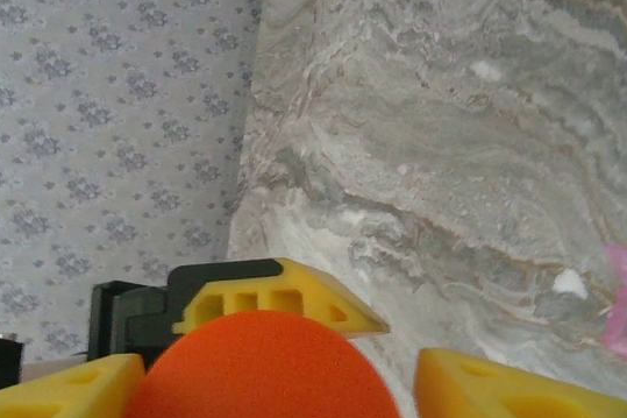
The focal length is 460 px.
(1) Which side of the pink container at pixel (625, 339) are the jaws on in the picture, left or right?
Solution: left
(2) To bring the orange cap at pixel (263, 395) to the pink container at pixel (625, 339), should the robot move it toward the left or the right side of the image?
Solution: right
(3) The orange cap at pixel (263, 395) is fixed. To meet it, should the pink container at pixel (625, 339) go farther from the camera or closer to the camera? Reply with one of those two words.
Solution: closer
